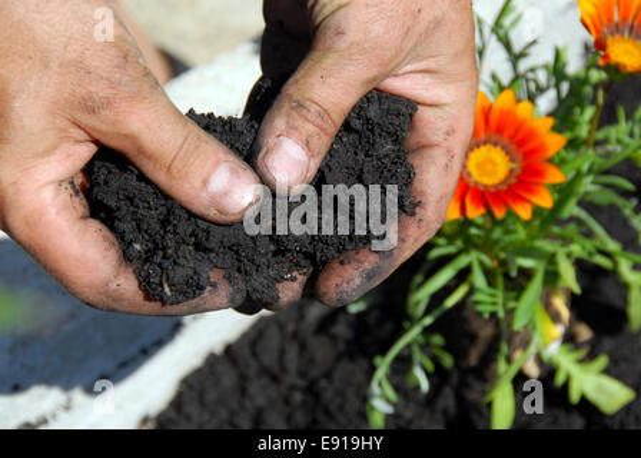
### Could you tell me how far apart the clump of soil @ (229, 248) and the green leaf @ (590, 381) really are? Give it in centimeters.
21.9 cm

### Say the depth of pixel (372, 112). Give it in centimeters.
43.7 cm

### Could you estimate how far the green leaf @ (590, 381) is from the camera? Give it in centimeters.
52.7 cm

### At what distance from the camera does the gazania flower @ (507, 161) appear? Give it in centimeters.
48.8 cm

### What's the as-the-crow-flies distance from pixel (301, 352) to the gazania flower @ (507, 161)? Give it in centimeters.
19.6 cm

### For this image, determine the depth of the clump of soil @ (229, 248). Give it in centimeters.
43.5 cm

